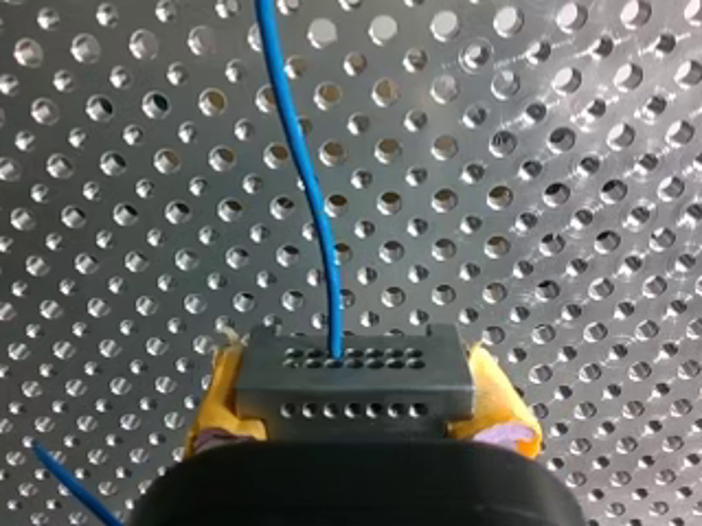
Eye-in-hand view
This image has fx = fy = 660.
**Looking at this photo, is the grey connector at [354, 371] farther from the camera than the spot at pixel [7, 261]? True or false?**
false

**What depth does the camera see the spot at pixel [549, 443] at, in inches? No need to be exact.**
12

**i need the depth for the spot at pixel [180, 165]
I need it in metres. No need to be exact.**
0.24

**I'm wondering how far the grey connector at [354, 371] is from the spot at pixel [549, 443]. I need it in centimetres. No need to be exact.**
21

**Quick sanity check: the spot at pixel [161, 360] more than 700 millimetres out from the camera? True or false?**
false

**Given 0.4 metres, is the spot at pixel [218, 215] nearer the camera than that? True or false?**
true

